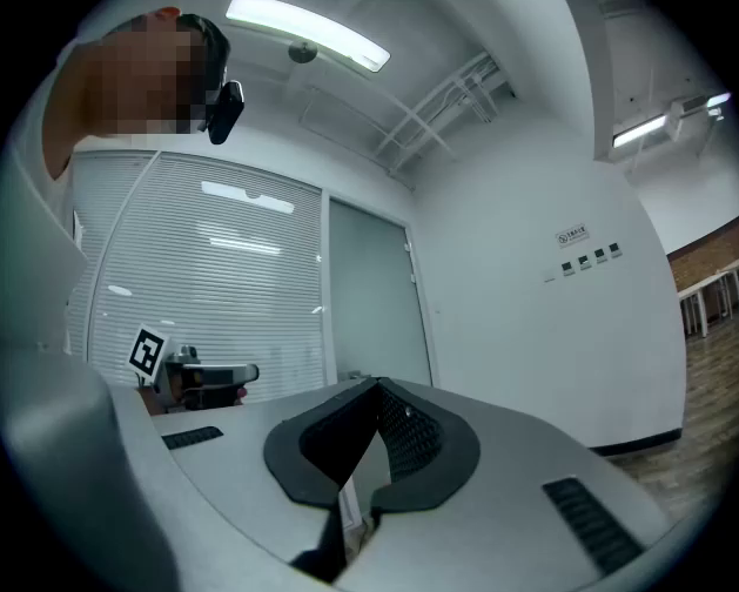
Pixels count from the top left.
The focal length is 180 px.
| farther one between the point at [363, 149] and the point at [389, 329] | the point at [363, 149] |
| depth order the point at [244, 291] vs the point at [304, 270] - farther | the point at [304, 270] |
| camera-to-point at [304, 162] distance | 1.25 m |
